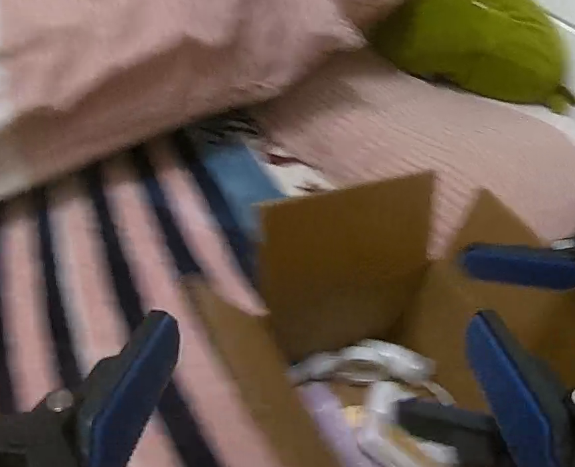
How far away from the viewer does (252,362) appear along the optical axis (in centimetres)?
17.9

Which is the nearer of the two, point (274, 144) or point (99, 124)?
point (99, 124)

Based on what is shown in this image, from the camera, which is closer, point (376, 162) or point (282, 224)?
point (282, 224)

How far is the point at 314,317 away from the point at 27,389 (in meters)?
0.24

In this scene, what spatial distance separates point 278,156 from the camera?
0.54 m

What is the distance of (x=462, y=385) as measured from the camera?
0.932 ft

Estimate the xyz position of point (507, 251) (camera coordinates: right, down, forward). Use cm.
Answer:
(9.6, 0.9, 16.2)

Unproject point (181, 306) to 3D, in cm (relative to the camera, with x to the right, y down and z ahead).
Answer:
(-9.7, 6.6, 36.0)

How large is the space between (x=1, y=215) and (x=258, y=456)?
0.39m

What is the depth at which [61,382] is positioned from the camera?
28.5cm

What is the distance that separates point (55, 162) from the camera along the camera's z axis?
405mm

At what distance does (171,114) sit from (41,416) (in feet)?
1.43

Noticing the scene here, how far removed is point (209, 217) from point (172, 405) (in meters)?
0.22

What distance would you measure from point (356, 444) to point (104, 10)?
50.5 centimetres

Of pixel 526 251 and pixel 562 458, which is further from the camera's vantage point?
pixel 526 251

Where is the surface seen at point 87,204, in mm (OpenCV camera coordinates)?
(-233, -30, 435)

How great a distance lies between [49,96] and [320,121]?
1.097 ft

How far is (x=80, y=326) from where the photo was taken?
0.33 m

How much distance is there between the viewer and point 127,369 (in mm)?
90

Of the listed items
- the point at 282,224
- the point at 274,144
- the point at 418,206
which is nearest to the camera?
the point at 282,224

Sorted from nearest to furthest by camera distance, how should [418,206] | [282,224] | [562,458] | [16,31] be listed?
[562,458], [282,224], [418,206], [16,31]

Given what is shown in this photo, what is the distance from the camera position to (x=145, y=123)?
0.44 m

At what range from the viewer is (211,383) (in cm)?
31.0
